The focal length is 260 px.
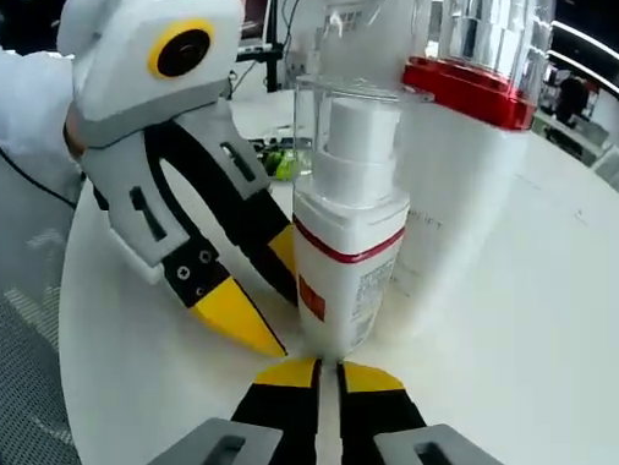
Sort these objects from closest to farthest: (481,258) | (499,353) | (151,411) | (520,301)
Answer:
(151,411) → (499,353) → (520,301) → (481,258)

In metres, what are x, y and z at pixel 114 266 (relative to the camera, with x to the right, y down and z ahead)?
(-0.161, 0.025, 0.167)

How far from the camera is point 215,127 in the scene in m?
0.123

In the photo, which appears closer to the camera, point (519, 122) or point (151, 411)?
point (519, 122)

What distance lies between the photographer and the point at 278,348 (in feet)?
0.354

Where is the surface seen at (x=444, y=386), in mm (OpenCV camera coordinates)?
(69, 80, 104)

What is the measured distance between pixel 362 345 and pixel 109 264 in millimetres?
203

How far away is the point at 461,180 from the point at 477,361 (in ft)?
0.384

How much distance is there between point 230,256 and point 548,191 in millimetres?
445

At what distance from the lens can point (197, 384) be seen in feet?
0.354

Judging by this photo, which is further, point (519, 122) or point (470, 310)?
point (470, 310)

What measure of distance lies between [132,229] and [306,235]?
0.236 ft

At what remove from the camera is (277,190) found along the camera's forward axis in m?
0.238

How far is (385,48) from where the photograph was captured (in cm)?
6.6

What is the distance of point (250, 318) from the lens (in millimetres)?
102

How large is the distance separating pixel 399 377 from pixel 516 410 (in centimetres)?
7.9

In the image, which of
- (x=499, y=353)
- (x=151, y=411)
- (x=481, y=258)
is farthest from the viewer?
(x=481, y=258)

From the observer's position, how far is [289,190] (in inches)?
9.37

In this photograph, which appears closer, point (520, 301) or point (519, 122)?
point (519, 122)

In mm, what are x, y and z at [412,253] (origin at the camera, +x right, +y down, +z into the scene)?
(34, 7, 81)

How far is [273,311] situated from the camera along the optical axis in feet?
0.470

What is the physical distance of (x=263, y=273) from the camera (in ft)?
0.426

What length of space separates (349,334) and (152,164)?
11.3 cm
